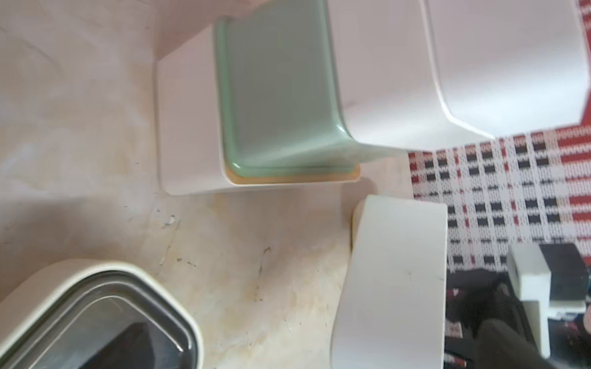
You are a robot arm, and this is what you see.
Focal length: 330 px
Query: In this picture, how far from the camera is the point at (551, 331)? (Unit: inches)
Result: Around 11.3 in.
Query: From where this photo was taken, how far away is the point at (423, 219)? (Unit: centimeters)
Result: Around 22.8 cm.
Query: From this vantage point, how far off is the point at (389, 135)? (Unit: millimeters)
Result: Around 202 mm.
